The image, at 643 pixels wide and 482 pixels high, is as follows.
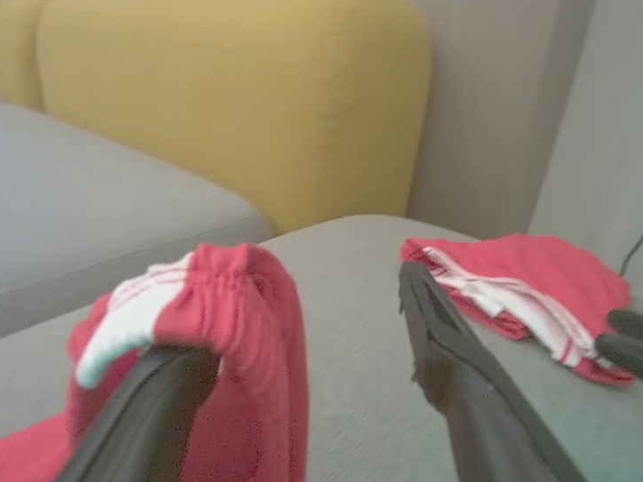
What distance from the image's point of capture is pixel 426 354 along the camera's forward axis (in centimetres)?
8.6

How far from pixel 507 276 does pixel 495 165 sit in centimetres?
47.9

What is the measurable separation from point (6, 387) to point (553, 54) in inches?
33.11

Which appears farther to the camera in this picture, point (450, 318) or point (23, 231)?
point (23, 231)

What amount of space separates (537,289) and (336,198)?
39.9 cm

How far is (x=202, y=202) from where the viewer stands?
637mm

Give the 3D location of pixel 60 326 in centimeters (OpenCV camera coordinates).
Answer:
(-19.8, 6.6, 31.9)

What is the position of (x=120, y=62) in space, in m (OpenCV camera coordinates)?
(-0.450, -0.399, 0.942)

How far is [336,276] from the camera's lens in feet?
1.326

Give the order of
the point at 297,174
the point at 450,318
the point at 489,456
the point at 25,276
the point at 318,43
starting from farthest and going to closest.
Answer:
1. the point at 297,174
2. the point at 318,43
3. the point at 25,276
4. the point at 450,318
5. the point at 489,456

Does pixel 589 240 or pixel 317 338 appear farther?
pixel 589 240

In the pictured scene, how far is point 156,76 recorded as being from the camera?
0.862 m

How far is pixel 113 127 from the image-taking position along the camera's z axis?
102.9cm

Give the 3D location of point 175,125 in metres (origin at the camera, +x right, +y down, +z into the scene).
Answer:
(-0.293, -0.232, 0.856)

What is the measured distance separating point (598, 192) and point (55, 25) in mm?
1416

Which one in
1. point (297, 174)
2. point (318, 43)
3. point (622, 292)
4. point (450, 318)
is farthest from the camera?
point (297, 174)

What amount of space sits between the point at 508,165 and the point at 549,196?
283 mm

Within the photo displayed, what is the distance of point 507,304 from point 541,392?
7.4 cm

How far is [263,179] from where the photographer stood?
28.70 inches

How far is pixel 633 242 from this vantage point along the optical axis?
908 millimetres

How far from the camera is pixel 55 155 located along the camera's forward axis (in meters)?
0.734

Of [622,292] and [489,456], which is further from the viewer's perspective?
[622,292]

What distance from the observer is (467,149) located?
81.4 cm
